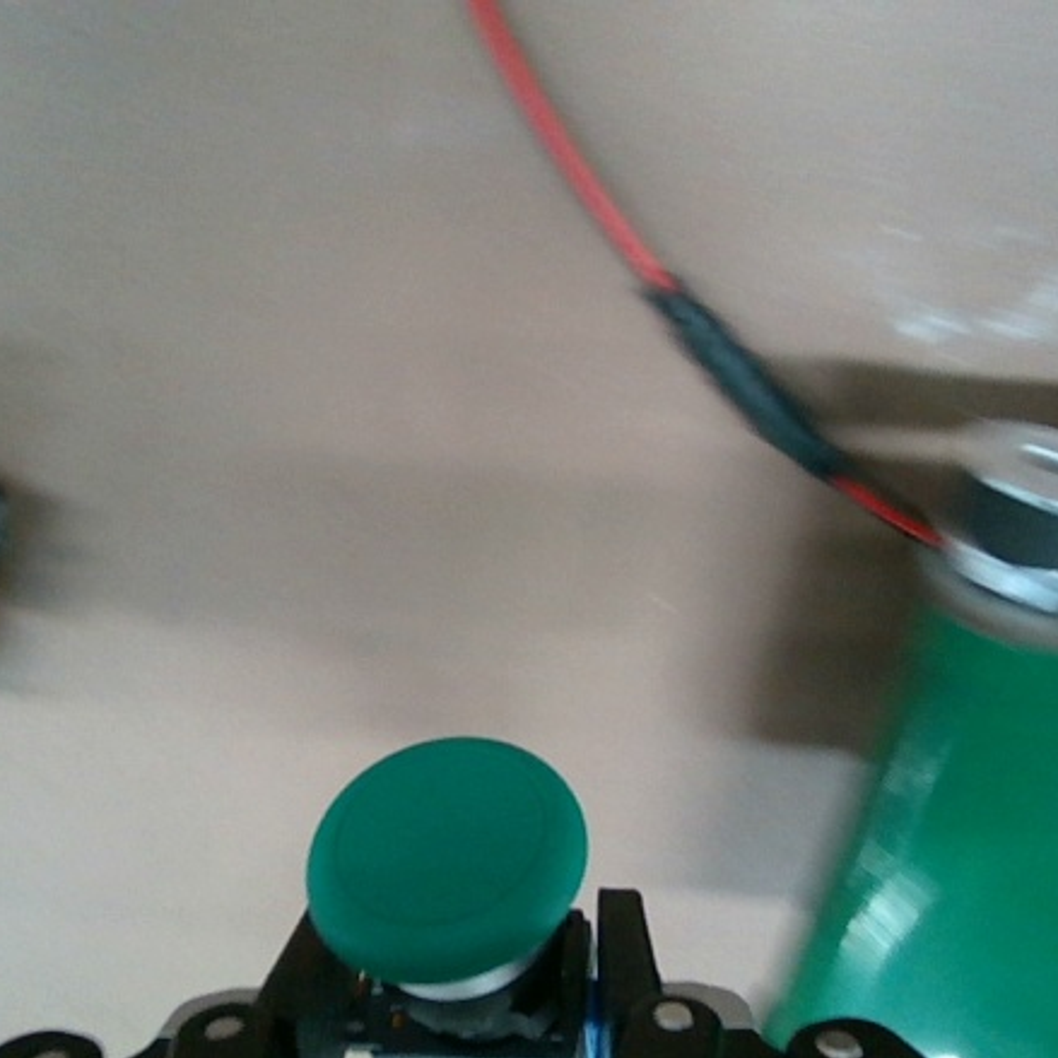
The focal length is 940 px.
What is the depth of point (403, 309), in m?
0.198
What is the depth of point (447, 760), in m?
0.136
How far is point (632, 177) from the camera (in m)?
0.179
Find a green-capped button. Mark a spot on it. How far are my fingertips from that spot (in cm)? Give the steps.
Where the fingertips would meet: at (476, 941), depth ~ 16.4 cm
Green-capped button: at (449, 854), depth ~ 12.5 cm
Forward = object depth - fingertip depth = 12.5 - 16.4 = -3.9 cm
Right of the fingertips ~ -0.1 cm
Down from the fingertips ~ -2.7 cm
Distance = sqrt(forward**2 + right**2 + down**2) = sqrt((-3.9)**2 + (-0.1)**2 + (-2.7)**2) = 4.7 cm
